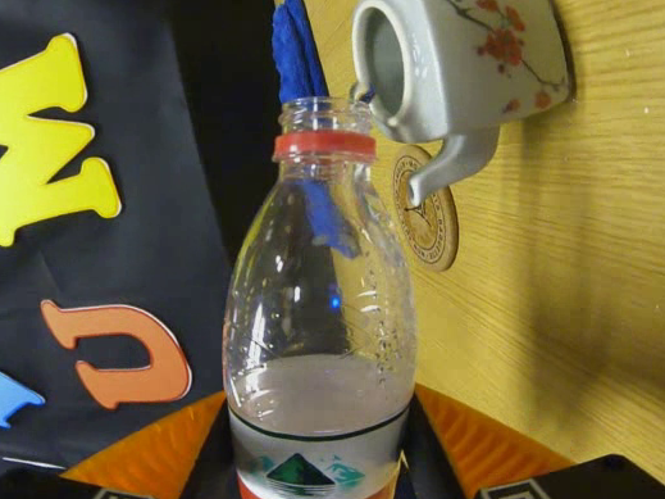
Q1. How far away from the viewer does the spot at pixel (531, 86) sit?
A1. 4.9 in or so.

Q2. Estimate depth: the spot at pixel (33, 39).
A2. 17.3 in.

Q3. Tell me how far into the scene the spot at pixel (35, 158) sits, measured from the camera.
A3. Estimated at 20.4 in.

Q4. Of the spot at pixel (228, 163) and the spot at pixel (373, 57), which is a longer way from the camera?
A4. The spot at pixel (228, 163) sits farther back.

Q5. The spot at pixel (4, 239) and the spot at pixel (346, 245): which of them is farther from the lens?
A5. Probably the spot at pixel (4, 239).

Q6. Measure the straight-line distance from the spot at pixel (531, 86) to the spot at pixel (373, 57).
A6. The distance is about 2.5 in.

